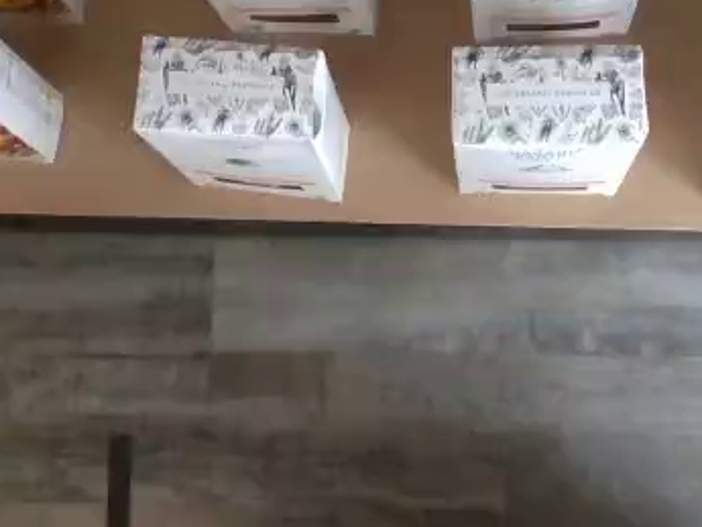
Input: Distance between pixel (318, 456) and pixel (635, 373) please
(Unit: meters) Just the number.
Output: 0.267
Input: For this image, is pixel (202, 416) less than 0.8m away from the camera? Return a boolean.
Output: False
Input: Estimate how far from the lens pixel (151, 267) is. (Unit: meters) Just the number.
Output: 1.054
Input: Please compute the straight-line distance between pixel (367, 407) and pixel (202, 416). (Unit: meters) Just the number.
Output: 0.138
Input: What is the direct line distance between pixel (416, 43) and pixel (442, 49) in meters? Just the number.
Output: 0.022
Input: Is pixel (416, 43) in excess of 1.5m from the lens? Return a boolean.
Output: False
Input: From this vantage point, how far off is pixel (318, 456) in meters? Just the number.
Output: 1.012
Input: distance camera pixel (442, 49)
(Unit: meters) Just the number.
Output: 0.985
